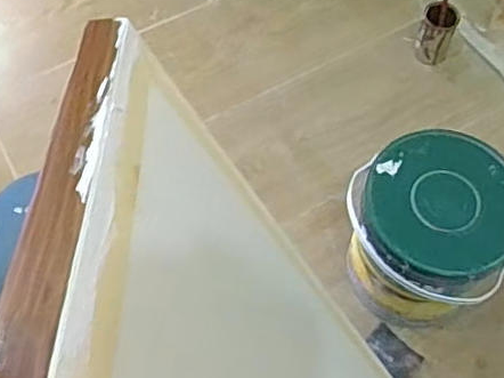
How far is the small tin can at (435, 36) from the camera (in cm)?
103.1
